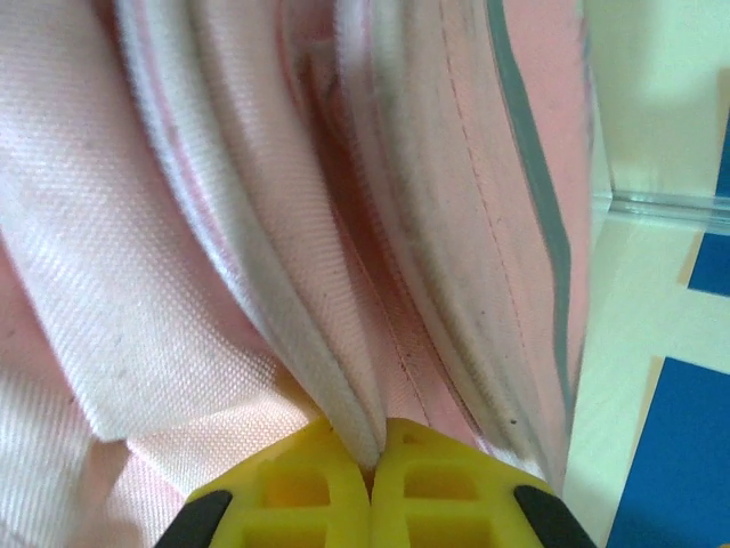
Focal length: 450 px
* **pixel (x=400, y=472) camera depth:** 69mm
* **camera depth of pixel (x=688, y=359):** 628mm
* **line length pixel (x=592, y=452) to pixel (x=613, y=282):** 266mm
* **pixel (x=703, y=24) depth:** 449mm
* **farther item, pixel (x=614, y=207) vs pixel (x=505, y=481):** pixel (x=614, y=207)
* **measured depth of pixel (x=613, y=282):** 719mm
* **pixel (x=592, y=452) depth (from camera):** 637mm
